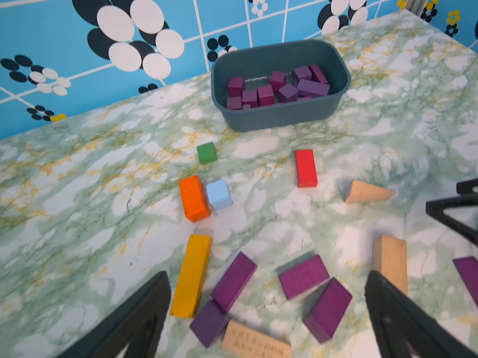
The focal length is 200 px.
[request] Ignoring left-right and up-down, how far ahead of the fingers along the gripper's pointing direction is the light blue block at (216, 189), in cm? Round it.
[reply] Looks like 19 cm.
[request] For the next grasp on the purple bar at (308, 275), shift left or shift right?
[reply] Should be right.
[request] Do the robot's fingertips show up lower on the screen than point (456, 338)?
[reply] No.
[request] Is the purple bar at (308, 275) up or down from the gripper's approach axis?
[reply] For pointing at the purple bar at (308, 275), the required vertical shift in the gripper frame is down.
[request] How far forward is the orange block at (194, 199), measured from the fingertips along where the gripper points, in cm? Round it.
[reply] About 18 cm.
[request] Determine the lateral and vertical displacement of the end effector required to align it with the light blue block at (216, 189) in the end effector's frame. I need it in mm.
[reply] Move 70 mm to the left and 75 mm down.
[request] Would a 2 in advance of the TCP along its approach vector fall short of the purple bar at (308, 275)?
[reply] yes
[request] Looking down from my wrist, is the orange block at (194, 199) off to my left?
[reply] yes
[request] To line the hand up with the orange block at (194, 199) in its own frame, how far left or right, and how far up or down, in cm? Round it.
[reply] The in-plane displacement from the gripper axis to the orange block at (194, 199) amounts to 10 cm to the left and 8 cm down.
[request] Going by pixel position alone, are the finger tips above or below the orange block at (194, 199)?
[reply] The finger tips appear below the orange block at (194, 199) in the shot.
